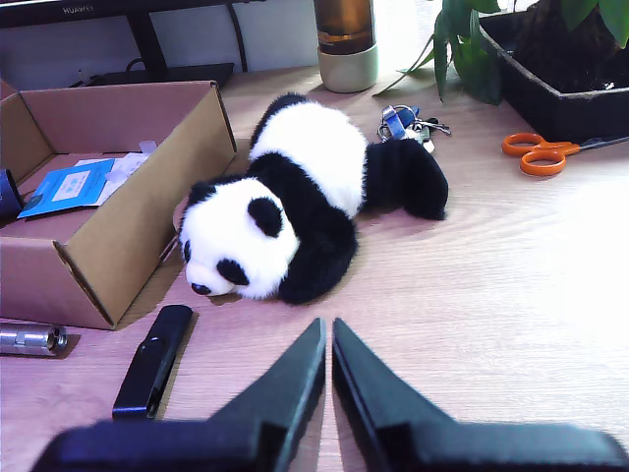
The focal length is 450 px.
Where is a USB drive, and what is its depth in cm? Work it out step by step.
Position in the image: (153, 360)
Edges: (133, 355), (171, 371)
Size in pixels = √((171 - 133)² + (371 - 355)²) = 41 px
Real size ≈ 2.2 cm
Distance from the camera = focal length · real size / size in pixels = 450 · 2.2 / 41 = 24.1 cm
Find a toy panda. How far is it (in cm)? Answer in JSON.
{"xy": [294, 207], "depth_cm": 25.9}
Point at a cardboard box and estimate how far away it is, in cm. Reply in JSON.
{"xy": [138, 187], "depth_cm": 28.2}
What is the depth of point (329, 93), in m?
0.505
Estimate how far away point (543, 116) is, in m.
0.367
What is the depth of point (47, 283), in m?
0.245
